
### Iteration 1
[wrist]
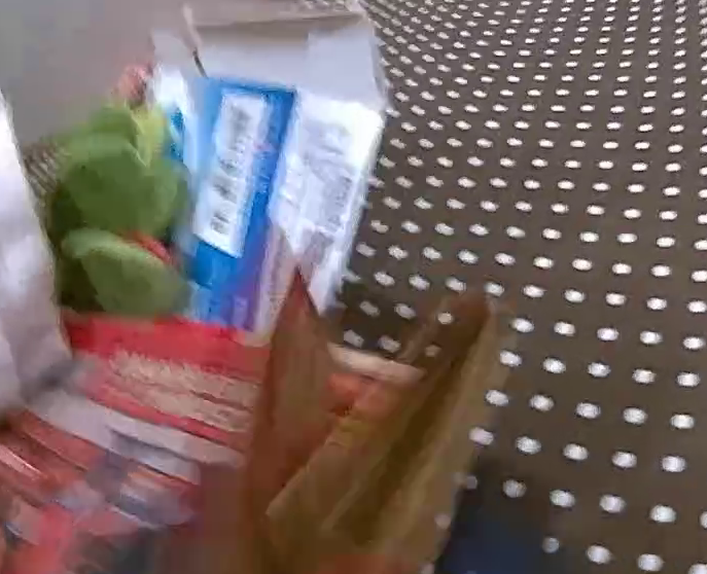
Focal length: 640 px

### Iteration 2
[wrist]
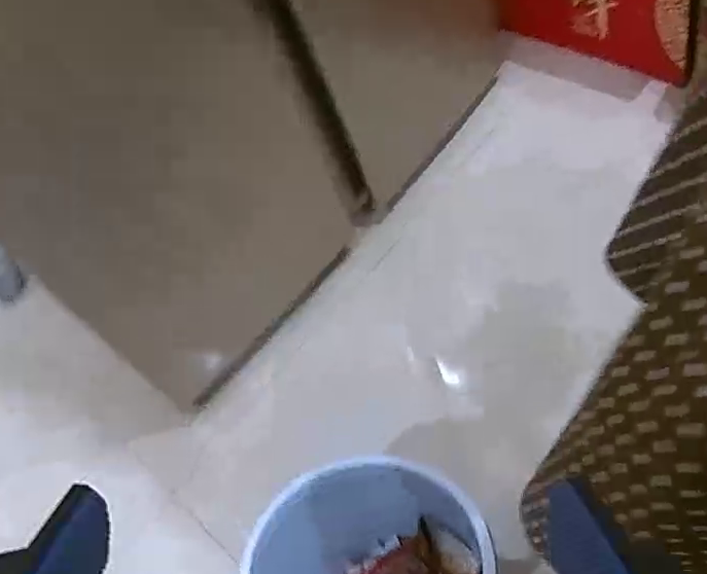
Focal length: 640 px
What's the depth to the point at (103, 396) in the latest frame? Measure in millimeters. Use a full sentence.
In camera coordinates, the point at (103, 396) in the latest frame has a depth of 1070 millimeters.
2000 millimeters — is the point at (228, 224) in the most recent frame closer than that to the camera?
Yes.
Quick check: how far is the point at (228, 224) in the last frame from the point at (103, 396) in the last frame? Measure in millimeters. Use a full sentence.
The distance separating the point at (228, 224) in the last frame and the point at (103, 396) in the last frame is roughly 449 millimeters.
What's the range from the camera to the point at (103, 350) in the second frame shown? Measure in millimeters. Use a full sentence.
In camera coordinates, the point at (103, 350) in the second frame shown has a depth of 1130 millimeters.
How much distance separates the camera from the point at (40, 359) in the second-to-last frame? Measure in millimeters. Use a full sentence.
The point at (40, 359) in the second-to-last frame appears at a camera distance of 160 millimeters.
